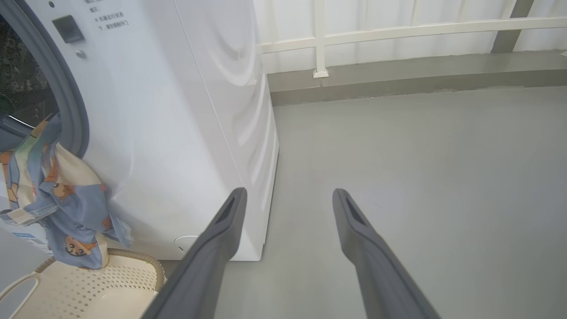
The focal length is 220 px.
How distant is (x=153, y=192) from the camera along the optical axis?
12.77 inches

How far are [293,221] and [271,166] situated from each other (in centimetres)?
17.6

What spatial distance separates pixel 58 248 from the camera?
0.35 meters

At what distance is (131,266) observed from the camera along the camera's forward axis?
1.322 ft

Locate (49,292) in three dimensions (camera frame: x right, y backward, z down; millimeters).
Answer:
(-456, -398, 225)

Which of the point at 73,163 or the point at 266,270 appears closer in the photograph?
the point at 73,163

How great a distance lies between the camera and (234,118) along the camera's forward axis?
0.35 metres

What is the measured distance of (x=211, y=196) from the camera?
0.32 meters

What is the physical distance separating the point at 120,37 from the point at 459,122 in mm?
955

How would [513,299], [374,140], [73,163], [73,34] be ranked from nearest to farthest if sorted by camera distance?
[73,34] → [73,163] → [513,299] → [374,140]

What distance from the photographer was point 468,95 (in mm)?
858

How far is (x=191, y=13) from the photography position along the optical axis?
232 millimetres

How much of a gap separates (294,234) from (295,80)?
2.674 feet

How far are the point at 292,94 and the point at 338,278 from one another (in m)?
0.83

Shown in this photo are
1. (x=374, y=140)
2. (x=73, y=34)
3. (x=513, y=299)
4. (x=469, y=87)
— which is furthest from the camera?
(x=469, y=87)

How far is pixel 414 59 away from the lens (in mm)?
1036

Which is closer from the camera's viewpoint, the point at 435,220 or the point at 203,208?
the point at 203,208

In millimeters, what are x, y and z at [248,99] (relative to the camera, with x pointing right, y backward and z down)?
(-69, -442, -159)

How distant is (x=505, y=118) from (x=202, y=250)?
1.06m

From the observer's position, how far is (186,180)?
0.30 meters

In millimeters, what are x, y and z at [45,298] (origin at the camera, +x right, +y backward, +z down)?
(-455, -390, 234)

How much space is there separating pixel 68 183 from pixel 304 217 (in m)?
0.46

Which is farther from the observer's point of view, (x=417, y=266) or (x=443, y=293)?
(x=417, y=266)
